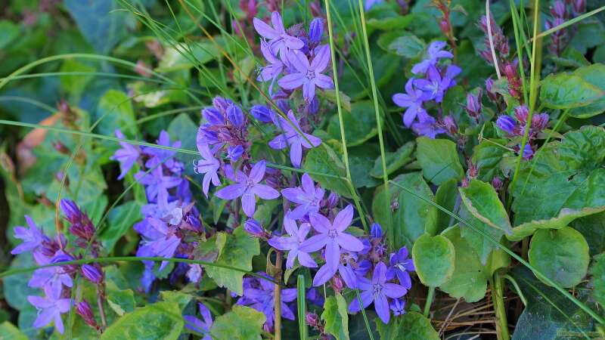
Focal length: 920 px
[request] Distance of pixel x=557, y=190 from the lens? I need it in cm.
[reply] 46.7 cm
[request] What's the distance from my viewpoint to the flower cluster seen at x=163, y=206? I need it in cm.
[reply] 53.7 cm
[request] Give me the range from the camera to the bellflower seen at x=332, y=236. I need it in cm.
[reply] 45.0 cm
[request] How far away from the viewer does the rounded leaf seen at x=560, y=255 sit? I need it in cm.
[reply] 46.1 cm
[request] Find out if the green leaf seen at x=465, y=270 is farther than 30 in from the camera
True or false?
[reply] false
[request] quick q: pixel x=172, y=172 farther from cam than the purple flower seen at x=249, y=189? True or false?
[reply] true
